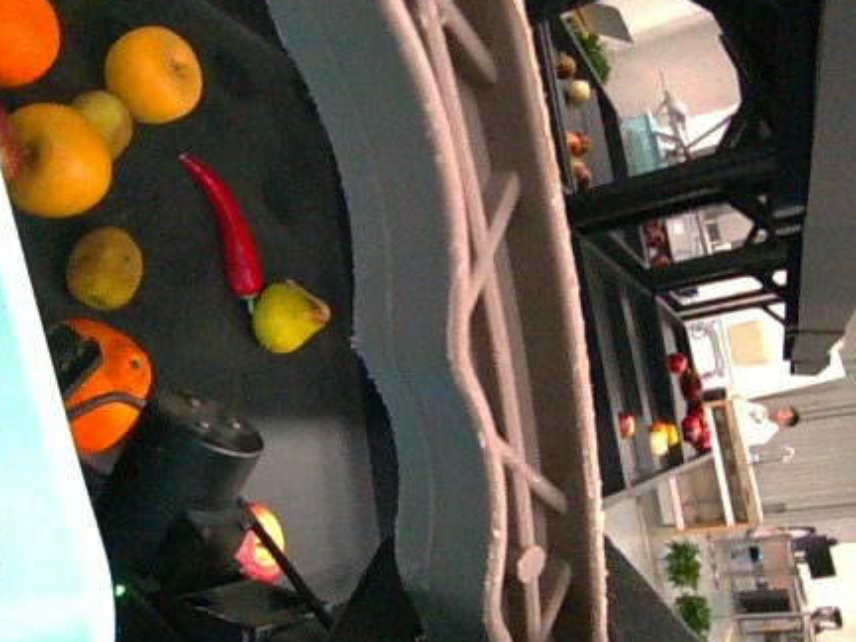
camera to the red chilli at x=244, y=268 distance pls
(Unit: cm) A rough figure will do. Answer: 78
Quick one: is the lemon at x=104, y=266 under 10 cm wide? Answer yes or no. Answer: Yes.
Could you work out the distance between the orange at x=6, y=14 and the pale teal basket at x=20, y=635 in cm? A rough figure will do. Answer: 46
